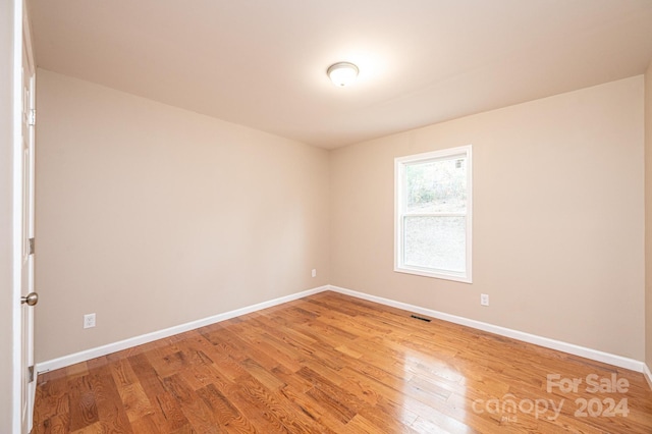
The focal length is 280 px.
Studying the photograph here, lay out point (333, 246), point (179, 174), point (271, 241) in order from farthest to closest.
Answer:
point (333, 246) > point (271, 241) > point (179, 174)

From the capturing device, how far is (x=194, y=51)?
6.74ft

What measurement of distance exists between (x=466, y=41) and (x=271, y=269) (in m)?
3.36

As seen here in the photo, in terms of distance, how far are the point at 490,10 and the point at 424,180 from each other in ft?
7.49

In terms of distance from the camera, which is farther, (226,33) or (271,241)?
(271,241)

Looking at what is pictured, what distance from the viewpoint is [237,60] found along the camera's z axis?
2.17m

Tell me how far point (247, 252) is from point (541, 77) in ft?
11.7

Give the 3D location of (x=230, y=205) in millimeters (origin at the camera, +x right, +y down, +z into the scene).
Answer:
(-1204, -148, 3531)

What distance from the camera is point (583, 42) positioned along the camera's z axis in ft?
6.30

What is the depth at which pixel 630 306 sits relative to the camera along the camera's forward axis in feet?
7.79

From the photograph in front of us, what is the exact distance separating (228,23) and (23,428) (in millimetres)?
2581

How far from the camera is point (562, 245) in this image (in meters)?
2.68

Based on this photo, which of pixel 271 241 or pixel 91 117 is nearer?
pixel 91 117

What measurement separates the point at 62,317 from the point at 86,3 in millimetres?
2385

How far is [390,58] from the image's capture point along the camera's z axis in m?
2.14

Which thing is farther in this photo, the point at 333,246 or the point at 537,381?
the point at 333,246

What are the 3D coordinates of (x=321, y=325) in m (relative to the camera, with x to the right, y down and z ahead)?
(-0.05, 1.28, 3.30)

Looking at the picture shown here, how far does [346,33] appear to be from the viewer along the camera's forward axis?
1.85 m

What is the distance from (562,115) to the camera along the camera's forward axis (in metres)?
2.67

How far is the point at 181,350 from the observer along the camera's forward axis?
268 centimetres

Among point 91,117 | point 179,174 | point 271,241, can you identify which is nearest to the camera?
point 91,117

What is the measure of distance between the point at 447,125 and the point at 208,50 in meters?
2.74

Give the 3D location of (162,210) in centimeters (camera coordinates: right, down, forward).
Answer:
(-173, -7, 295)
